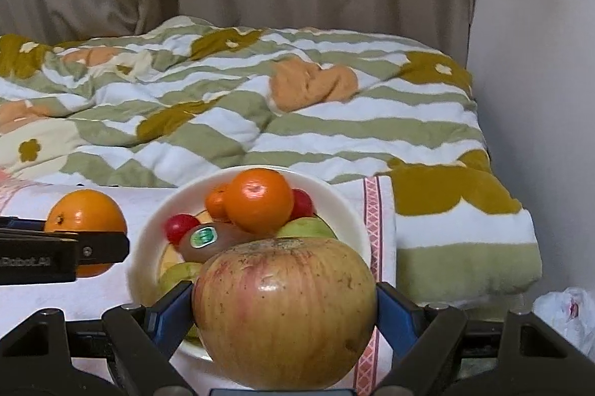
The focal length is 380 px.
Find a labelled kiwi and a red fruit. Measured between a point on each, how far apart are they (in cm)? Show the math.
Labelled kiwi: at (209, 239), depth ≈ 29.3 cm
Red fruit: at (182, 227), depth ≈ 33.2 cm
Offset across the image ≈ 3.3 cm
Depth offset = 33.2 - 29.3 = 3.9 cm
Distance = sqrt(offset across the image^2 + depth offset^2) = sqrt(3.3^2 + 3.9^2) = 5.1 cm
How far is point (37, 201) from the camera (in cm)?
40.9
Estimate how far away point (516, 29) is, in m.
0.770
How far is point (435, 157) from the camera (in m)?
0.685
